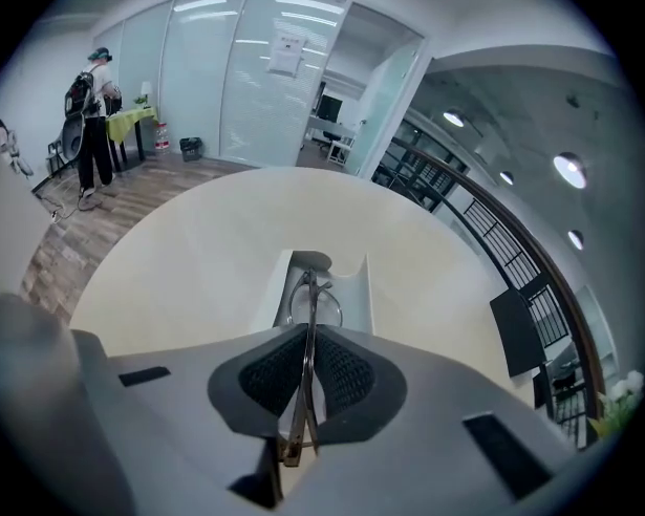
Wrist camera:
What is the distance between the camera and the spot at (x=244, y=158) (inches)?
72.5 inches

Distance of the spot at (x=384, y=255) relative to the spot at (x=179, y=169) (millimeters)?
2544 millimeters

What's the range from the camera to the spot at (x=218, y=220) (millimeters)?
188 millimeters

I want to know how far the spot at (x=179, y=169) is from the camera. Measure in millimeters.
1436 millimeters

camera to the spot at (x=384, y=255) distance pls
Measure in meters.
0.264 meters

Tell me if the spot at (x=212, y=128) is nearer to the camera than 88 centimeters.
nope

